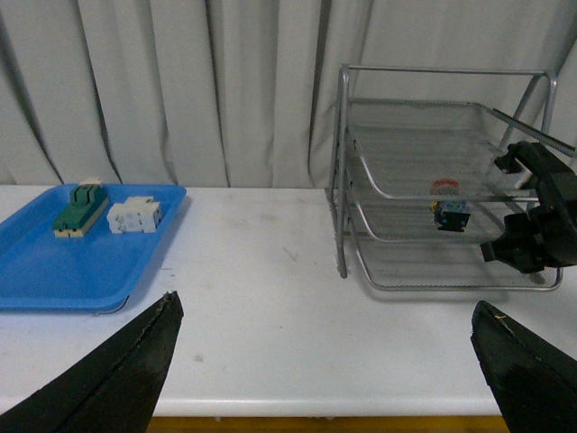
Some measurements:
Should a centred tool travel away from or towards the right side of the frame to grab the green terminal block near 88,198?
away from
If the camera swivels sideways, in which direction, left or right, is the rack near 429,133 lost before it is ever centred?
left
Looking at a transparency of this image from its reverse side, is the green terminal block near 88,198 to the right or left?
right
